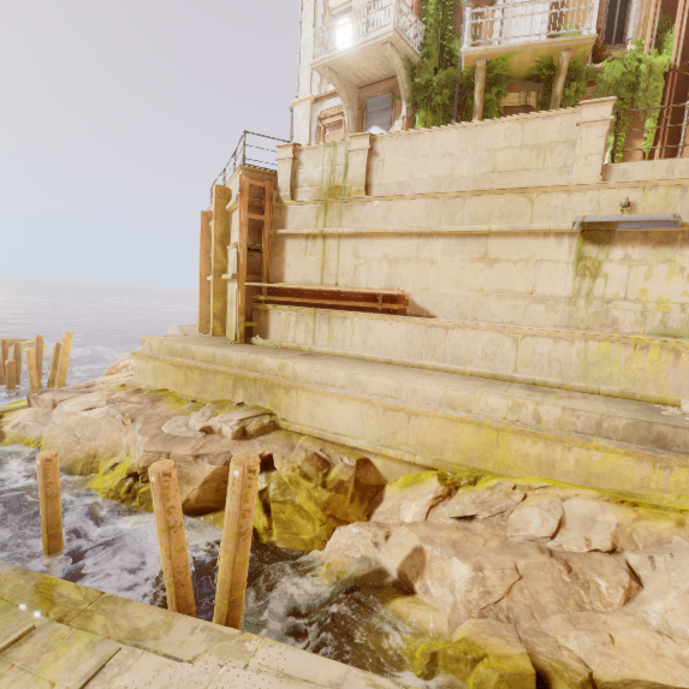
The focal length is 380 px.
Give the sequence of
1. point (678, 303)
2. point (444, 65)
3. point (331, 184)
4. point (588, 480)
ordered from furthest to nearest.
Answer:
point (444, 65), point (331, 184), point (678, 303), point (588, 480)

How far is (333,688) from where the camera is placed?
3833 millimetres

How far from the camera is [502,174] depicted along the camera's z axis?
27.6 feet

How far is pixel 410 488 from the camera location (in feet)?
23.3

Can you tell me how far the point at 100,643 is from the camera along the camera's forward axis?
4.60m

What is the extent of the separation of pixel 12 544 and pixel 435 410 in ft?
29.2

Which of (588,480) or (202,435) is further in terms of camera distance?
(202,435)

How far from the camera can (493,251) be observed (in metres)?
8.50

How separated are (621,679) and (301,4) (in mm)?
22711

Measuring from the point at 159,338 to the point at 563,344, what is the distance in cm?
1057

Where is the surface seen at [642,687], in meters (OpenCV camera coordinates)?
(3.17, 3.64, 3.90)

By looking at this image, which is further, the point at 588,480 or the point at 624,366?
the point at 624,366

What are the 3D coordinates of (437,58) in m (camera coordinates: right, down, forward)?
(3.18, -9.76, 13.15)

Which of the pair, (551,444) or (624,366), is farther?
(624,366)

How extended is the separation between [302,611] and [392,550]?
5.58ft

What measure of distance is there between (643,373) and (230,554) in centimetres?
782

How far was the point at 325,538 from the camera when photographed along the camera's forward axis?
7035 millimetres

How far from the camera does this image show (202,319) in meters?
16.5

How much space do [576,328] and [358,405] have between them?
4771mm

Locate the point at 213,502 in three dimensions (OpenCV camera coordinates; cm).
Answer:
(-266, 322, 792)

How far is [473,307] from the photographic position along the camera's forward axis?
8.74 metres

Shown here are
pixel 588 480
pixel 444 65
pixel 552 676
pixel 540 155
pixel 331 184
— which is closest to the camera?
pixel 552 676

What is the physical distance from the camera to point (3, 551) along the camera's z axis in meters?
7.76
